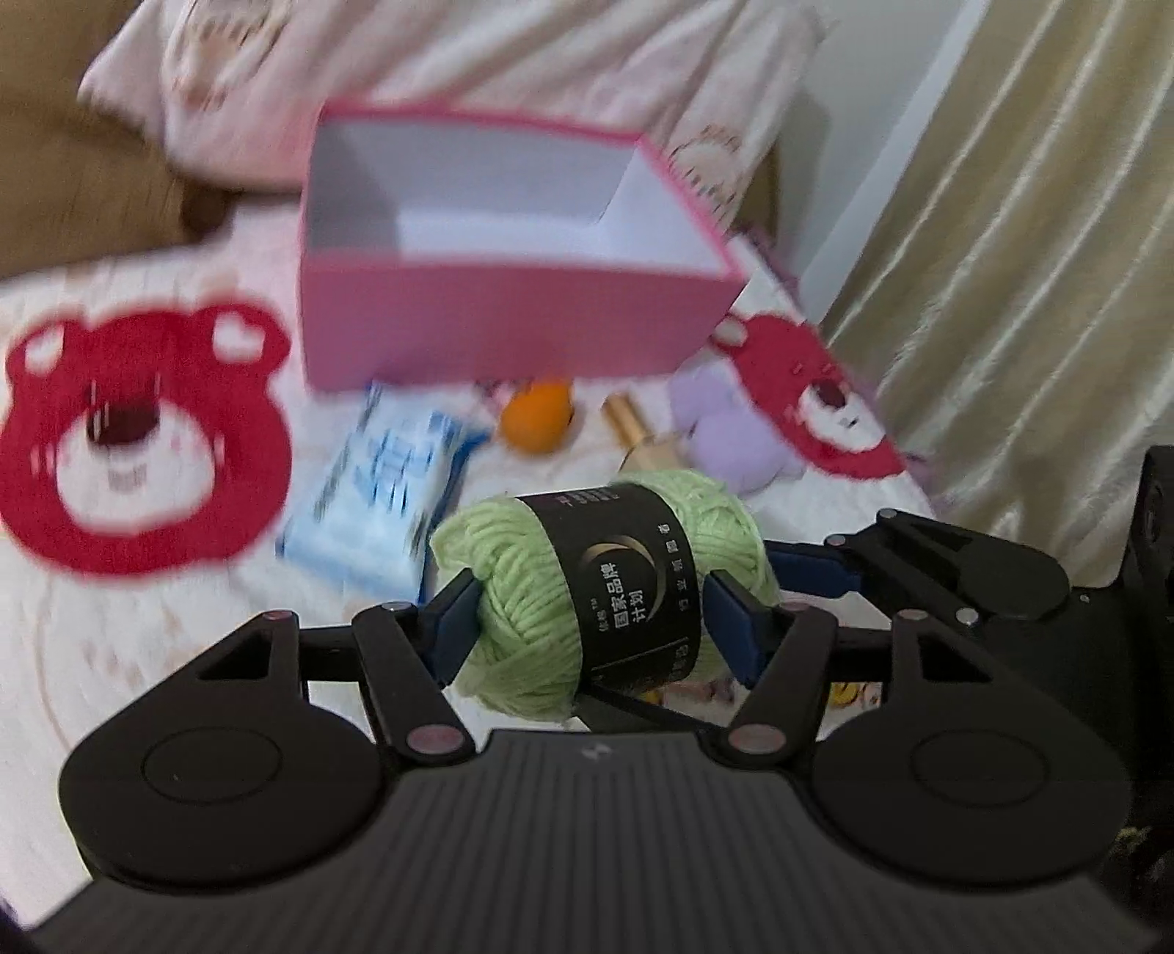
Drawing a vertical divider line midway between the purple plush and the tissue pack, which side of it is the tissue pack on, left or right? Left.
Which half of the picture would contain the tissue pack, right or left, after a flip that keeps the left and right edges where they are? Left.
If the photo is trimmed a little at a time from the top, which of the green yarn ball or the purple plush gets cut off first? The purple plush.
Suppose someone exchanges the positions of the orange sponge and the purple plush; where would the purple plush sit relative to the orange sponge in the photo, left or right? Left.
Suppose a cable pulls the green yarn ball and the purple plush toward the lens at the same speed. Does the purple plush arrive first? No.
